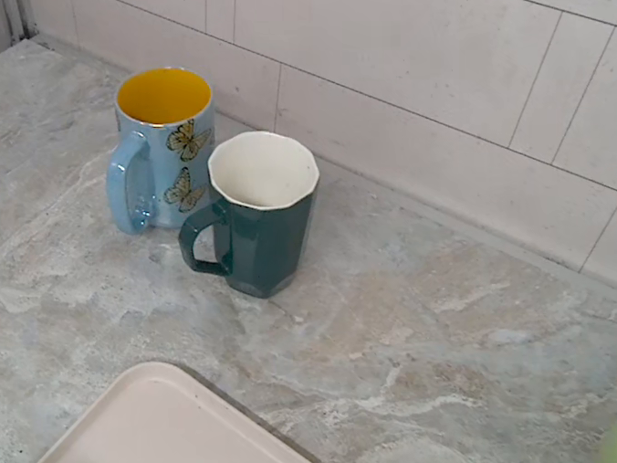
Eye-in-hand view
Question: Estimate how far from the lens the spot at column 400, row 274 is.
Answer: about 56.2 centimetres

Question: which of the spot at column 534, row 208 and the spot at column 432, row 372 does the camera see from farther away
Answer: the spot at column 534, row 208

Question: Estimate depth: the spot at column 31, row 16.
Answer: about 80.3 centimetres

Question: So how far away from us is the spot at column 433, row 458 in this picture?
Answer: about 44.9 centimetres

